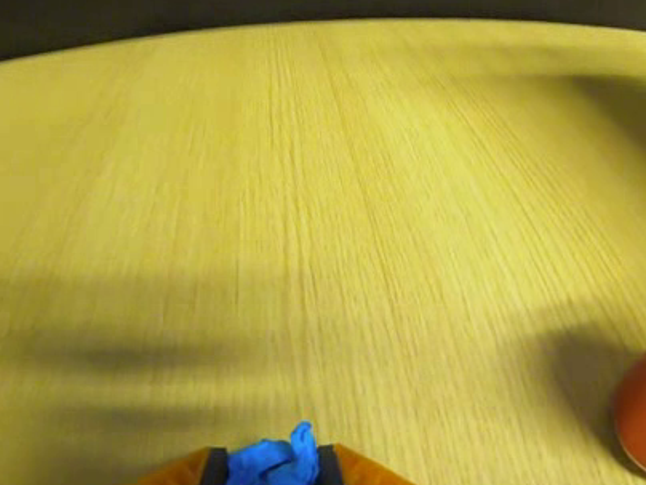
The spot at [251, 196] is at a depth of 26.2cm.
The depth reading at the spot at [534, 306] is 21.1cm.
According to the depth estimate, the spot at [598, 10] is 41.4cm from the camera.
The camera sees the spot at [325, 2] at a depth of 41.4cm.
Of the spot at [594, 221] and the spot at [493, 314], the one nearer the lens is the spot at [493, 314].
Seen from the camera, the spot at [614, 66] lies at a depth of 40.7cm.
